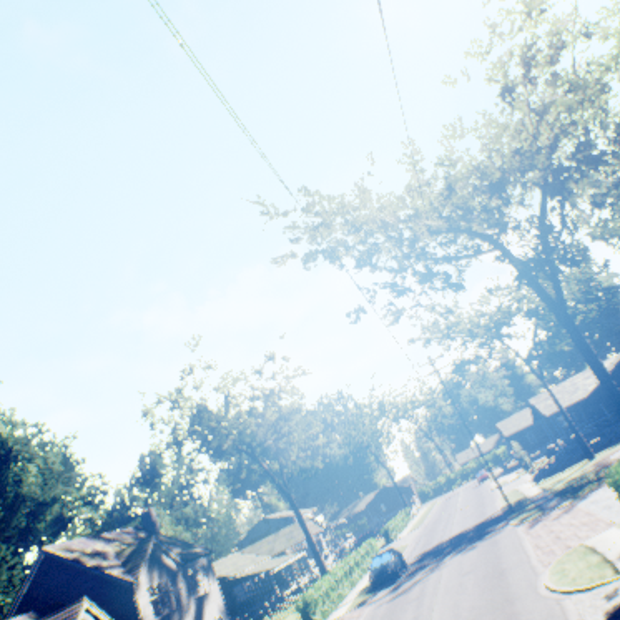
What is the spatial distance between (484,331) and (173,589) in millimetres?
31261

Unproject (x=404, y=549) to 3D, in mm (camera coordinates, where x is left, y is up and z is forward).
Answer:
(-8454, -20573, 46460)

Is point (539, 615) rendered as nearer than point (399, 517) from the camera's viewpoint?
Yes

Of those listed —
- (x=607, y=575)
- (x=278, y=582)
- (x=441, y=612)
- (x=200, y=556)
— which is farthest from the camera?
(x=278, y=582)

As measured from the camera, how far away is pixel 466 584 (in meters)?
23.0

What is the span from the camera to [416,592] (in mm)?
26738

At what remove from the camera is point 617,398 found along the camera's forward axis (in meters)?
17.2

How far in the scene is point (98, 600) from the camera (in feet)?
115

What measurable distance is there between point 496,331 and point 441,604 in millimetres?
31871

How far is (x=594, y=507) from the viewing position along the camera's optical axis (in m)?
24.7

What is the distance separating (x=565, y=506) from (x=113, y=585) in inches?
1091

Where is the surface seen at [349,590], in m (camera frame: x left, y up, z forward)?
(-3.11, -20.15, 39.19)

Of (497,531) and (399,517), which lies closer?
(497,531)

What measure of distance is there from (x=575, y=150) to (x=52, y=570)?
3896 centimetres

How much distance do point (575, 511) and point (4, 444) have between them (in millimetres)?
64558

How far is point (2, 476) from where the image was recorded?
205 ft

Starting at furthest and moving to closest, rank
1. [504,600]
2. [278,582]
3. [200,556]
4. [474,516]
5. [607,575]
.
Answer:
[278,582], [474,516], [200,556], [504,600], [607,575]

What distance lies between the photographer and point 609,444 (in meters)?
43.6

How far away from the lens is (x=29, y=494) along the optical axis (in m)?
62.3

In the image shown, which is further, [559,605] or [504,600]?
[504,600]

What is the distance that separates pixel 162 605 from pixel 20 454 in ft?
127

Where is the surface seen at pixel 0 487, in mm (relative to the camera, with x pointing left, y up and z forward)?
(32912, -18959, 60939)

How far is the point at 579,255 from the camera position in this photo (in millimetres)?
17020
